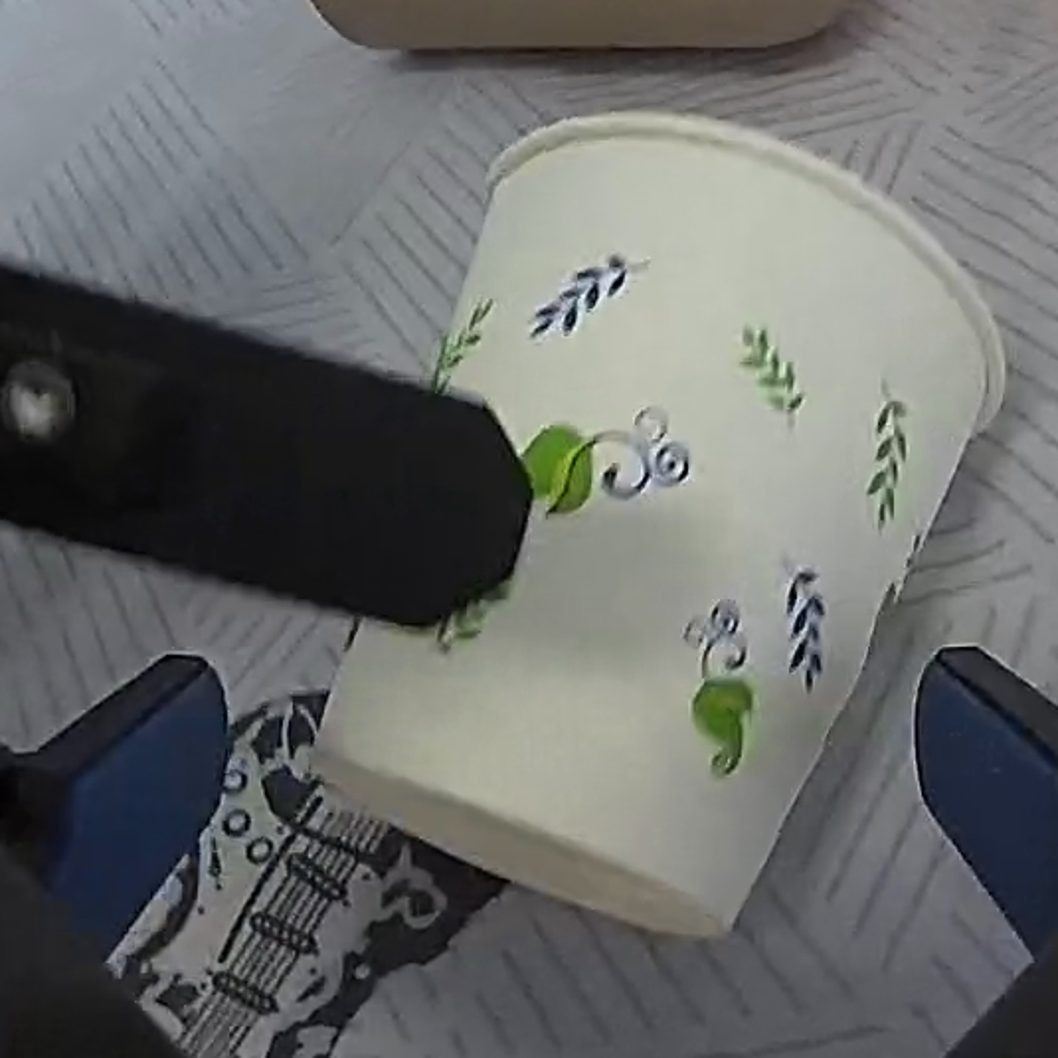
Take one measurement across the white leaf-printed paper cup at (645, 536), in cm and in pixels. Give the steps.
Physical size: about 8.3 cm
Opposite edges: (508, 879), (800, 150)
Size in the image = sqrt((800 - 508)^2 + (879 - 150)^2) = 785 px
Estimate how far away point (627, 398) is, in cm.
15.0
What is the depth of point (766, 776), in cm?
14.1
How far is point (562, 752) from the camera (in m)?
0.132
